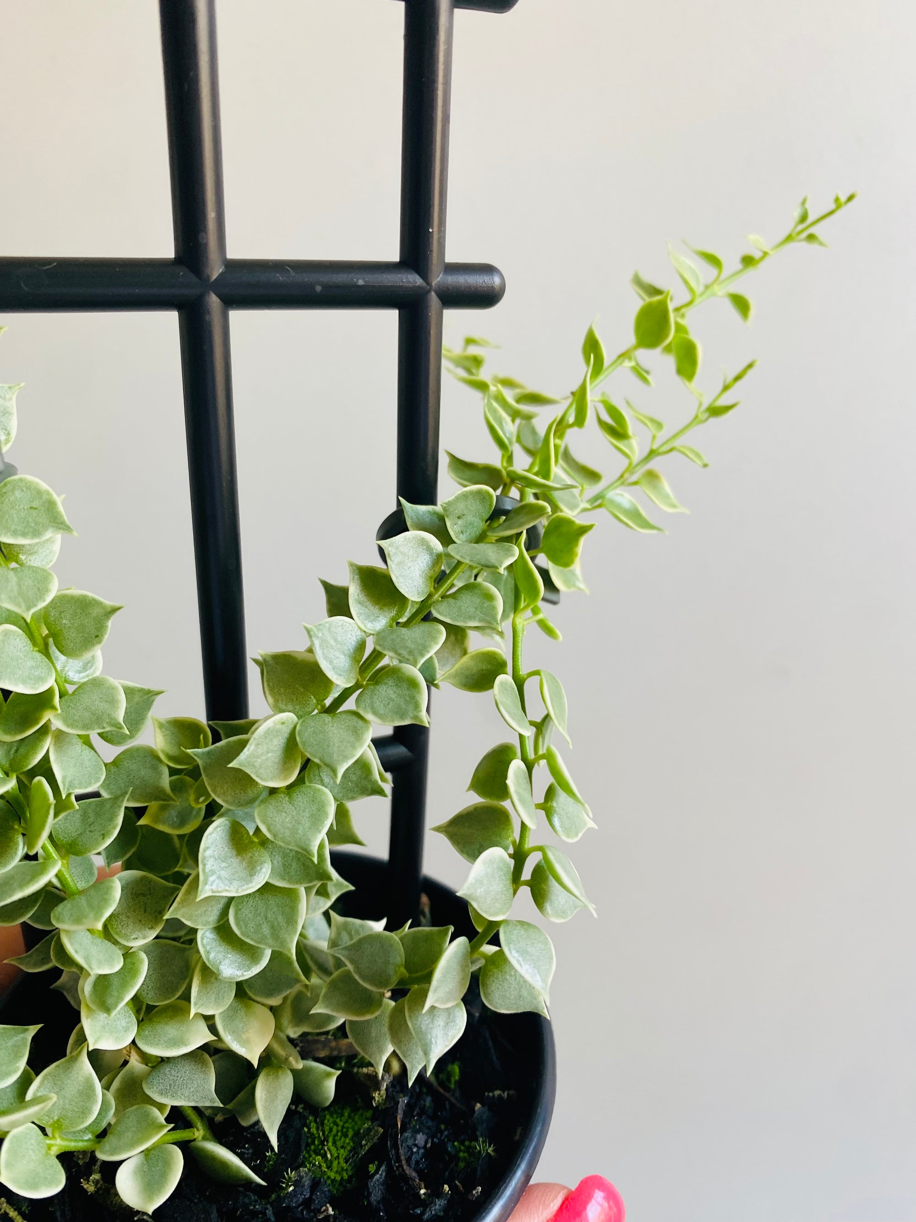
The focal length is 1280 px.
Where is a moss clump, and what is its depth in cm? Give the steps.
Pixel: (337, 1142)
Edge pixels: (321, 1178), (353, 1106)
Size in the image = √((353 - 321)² + (1178 - 1106)²) = 79 px
Actual size ≈ 1.6 cm
Depth = focal length · actual size / size in the image = 1280 · 1.6 / 79 = 25.9 cm
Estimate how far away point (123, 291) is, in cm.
21.2
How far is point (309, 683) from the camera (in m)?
0.222
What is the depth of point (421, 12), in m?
0.219
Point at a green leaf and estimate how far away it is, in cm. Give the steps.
Pixel: (434, 1025)
Edge pixels: (417, 989), (446, 1051)
Size in the image = √((446 - 417)² + (1051 - 989)²) = 68 px
Actual size ≈ 1.2 cm
Depth = focal length · actual size / size in the image = 1280 · 1.2 / 68 = 22.6 cm
